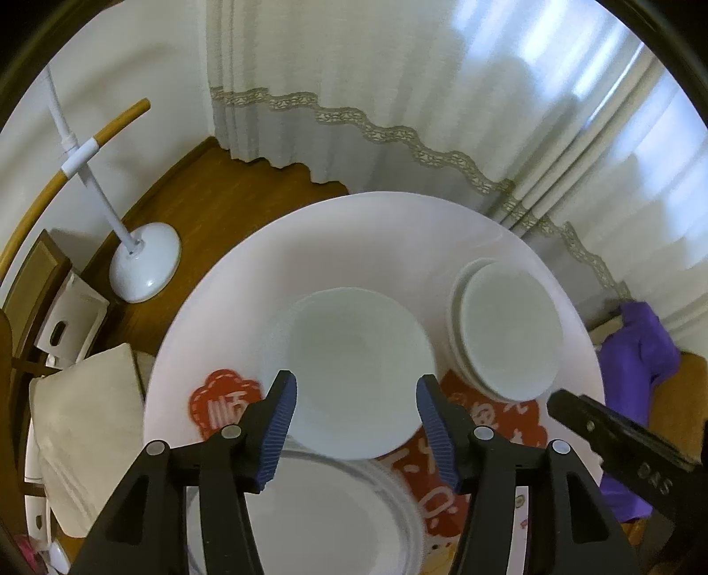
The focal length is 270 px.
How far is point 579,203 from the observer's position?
72.4 centimetres

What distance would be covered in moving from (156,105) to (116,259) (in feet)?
2.607

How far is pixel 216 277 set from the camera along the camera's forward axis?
294 mm

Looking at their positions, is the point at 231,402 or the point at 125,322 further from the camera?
the point at 125,322

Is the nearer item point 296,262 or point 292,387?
point 292,387

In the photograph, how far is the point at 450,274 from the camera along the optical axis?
14.11 inches

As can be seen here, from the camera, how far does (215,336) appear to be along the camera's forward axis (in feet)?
0.879

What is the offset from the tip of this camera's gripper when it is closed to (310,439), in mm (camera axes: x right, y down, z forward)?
(-35, 71, 73)

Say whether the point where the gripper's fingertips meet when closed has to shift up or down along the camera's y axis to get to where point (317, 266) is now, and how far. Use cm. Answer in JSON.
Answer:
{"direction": "up", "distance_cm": 8.1}

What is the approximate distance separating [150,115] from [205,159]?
0.500m

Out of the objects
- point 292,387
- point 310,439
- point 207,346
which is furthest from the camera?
point 207,346

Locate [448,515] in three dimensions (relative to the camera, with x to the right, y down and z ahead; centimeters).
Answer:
(10.3, 23.2, 23.5)

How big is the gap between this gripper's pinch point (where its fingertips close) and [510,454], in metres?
0.081

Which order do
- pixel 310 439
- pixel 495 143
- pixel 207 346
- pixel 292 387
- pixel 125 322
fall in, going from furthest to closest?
pixel 125 322
pixel 495 143
pixel 207 346
pixel 310 439
pixel 292 387

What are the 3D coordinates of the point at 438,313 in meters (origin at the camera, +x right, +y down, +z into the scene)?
(0.101, 0.010, 0.333)

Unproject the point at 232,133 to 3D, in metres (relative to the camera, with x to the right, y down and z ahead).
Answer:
(-0.631, -0.881, 1.139)

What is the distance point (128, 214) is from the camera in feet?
3.531

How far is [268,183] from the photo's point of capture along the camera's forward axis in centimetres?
129.8

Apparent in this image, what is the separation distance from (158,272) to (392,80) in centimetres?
121.5

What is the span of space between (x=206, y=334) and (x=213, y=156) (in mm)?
1562

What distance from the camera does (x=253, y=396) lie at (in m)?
0.250

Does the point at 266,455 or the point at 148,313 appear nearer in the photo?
the point at 266,455

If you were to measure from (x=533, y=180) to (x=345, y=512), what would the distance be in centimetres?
103.2

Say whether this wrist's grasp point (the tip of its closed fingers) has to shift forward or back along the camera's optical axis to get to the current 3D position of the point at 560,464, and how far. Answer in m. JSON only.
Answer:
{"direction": "back", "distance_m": 0.075}

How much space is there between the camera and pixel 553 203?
77.0cm

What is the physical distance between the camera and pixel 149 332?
966 millimetres

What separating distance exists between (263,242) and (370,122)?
84.8 cm
